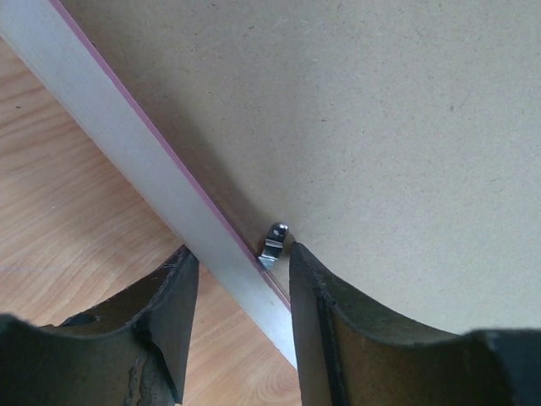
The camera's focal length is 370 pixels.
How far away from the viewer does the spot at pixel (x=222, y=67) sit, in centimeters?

11.2

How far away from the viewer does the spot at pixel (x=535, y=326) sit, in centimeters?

22.9

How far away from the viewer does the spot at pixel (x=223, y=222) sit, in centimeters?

12.8

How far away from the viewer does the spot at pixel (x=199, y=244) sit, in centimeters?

12.6

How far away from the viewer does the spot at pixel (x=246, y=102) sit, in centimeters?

11.9

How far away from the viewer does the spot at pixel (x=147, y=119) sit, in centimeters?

10.6

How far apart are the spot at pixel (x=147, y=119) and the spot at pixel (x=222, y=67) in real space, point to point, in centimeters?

2.8

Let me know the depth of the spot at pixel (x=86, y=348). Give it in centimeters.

4.3

